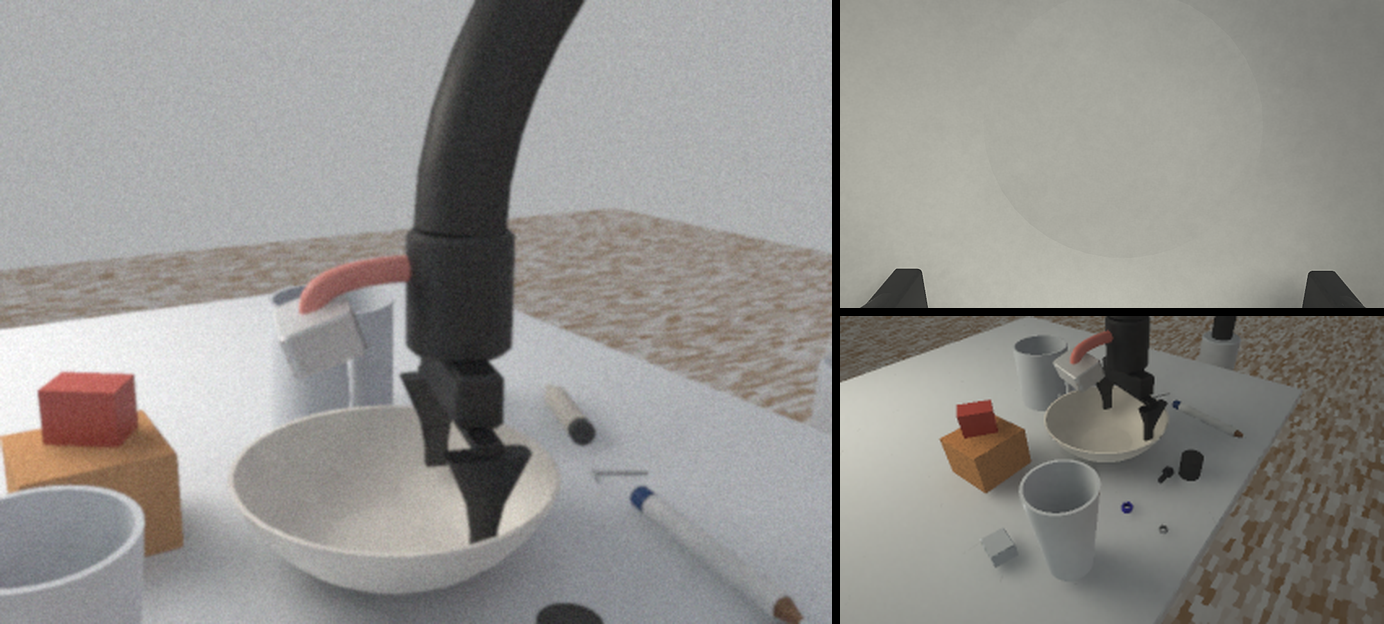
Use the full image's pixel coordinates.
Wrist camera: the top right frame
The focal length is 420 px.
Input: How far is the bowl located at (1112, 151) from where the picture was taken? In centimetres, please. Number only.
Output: 12.1
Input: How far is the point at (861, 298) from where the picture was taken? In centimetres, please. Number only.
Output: 10.9
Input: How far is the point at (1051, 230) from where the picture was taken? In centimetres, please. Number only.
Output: 13.0
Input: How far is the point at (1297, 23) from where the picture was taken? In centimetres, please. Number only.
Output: 10.4
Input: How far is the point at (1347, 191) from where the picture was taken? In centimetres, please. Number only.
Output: 11.2
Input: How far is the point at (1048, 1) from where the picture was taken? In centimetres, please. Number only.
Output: 10.7
